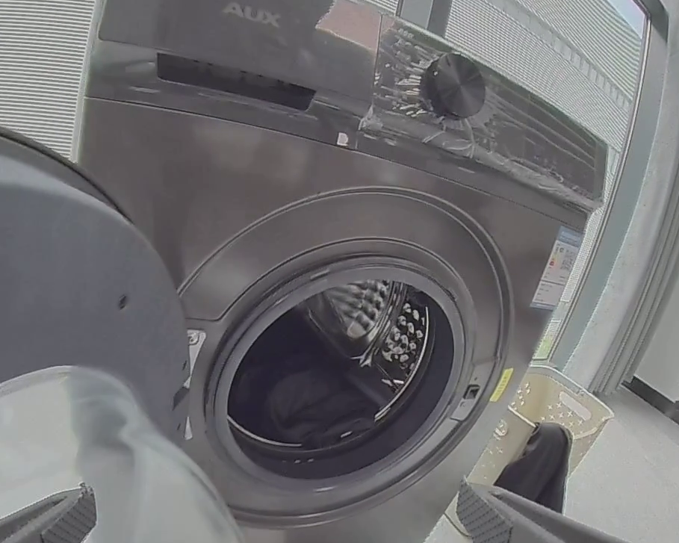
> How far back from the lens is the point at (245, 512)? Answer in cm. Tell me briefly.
Its depth is about 43.6cm.
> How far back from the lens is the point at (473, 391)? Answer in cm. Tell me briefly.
Its depth is about 51.7cm.
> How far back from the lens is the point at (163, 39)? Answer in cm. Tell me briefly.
Its depth is about 22.5cm.
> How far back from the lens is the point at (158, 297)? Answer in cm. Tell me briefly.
Its depth is about 20.2cm.
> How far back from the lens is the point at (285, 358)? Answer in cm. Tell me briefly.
Its depth is about 61.4cm.
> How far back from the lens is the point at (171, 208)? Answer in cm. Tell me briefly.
Its depth is about 28.0cm.
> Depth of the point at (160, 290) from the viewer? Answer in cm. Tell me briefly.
The camera is 20.2cm from the point at (160, 290).
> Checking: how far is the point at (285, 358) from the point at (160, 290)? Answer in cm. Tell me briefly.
approx 43.3cm
